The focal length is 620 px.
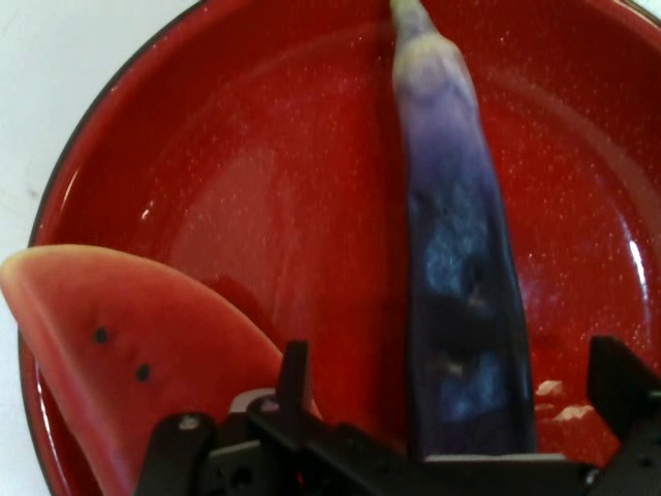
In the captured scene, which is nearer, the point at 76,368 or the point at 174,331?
the point at 76,368

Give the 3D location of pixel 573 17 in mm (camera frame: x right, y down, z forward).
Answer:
(78, -74, 202)

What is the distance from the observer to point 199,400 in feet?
0.561

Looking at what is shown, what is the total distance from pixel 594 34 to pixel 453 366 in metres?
0.116

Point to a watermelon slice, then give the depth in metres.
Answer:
[115, 352], 0.161 metres

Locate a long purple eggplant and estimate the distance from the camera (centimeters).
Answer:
(460,238), 19.3 centimeters

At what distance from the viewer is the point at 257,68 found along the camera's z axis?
0.229 m

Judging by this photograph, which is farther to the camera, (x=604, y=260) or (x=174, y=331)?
(x=604, y=260)

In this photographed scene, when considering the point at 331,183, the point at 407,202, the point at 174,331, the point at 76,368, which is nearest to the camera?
the point at 76,368

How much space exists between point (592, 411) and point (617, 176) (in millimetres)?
82

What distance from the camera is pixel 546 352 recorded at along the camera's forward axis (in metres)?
0.218

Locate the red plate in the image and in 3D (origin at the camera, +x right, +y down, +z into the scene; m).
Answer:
[259,155], at (-0.027, -0.035, 0.235)

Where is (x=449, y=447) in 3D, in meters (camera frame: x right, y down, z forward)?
(0.035, 0.060, 0.187)

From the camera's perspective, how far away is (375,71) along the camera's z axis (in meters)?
0.232

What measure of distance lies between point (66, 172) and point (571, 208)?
0.173 metres

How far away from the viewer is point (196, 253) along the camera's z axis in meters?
0.235

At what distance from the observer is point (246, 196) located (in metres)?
0.234

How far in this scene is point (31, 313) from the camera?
0.506ft

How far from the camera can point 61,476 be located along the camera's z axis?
0.199 metres

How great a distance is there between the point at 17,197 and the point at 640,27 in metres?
0.231
